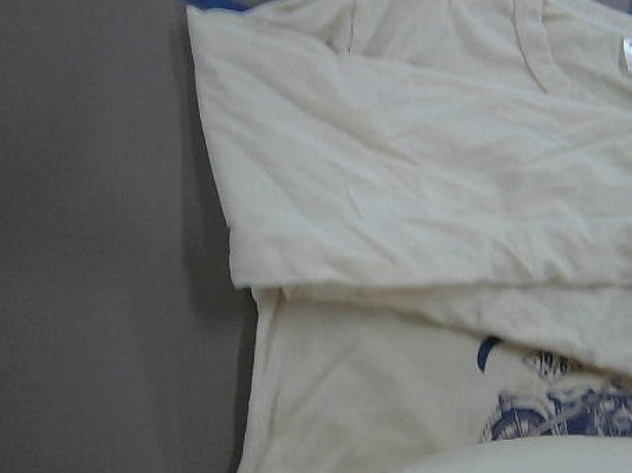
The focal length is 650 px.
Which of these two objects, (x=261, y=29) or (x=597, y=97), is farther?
(x=597, y=97)

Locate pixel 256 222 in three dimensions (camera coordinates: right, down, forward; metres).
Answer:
(-0.029, -0.007, 0.311)

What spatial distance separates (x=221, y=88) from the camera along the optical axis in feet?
1.055

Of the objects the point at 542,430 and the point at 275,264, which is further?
the point at 542,430

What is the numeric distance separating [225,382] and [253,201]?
87mm

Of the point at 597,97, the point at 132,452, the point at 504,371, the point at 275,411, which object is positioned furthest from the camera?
the point at 597,97

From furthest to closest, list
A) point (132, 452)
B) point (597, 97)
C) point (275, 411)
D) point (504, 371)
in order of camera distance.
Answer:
point (597, 97)
point (504, 371)
point (275, 411)
point (132, 452)

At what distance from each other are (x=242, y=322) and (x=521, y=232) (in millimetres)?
165

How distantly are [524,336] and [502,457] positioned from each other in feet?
0.448

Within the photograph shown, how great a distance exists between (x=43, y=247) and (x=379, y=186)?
0.168 meters

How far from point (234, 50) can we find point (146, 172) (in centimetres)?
7.7

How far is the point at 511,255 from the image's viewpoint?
13.96 inches

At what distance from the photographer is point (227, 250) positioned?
0.319 meters

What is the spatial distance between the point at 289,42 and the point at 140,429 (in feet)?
0.669

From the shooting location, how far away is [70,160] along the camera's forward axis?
30.3 cm

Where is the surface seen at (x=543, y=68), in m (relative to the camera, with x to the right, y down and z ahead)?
(0.137, -0.101, 0.383)

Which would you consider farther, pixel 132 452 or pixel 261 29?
pixel 261 29

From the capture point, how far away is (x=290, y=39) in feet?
1.103

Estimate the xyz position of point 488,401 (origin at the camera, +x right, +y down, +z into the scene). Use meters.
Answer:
(0.091, 0.087, 0.342)

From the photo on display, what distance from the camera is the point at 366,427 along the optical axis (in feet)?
1.068

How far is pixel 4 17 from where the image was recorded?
0.301 metres

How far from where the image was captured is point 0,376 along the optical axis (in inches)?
11.15

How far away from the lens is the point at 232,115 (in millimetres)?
320
